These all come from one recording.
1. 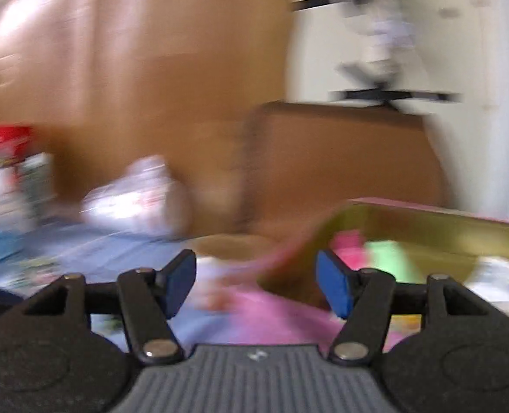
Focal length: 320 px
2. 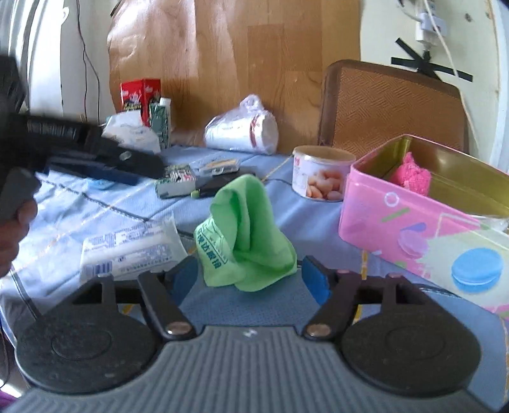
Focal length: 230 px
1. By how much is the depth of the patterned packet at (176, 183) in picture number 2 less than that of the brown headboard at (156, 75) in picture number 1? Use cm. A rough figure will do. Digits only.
24
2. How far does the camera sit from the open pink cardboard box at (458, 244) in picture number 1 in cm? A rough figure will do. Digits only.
38
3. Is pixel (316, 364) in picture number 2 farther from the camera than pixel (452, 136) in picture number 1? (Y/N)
N
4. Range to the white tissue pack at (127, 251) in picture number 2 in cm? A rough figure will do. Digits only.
18
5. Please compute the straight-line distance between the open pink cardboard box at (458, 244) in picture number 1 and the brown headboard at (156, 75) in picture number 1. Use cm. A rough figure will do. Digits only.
57
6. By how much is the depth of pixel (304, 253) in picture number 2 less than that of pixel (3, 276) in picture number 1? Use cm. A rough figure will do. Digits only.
10
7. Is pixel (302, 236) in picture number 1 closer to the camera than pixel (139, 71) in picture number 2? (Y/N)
Y
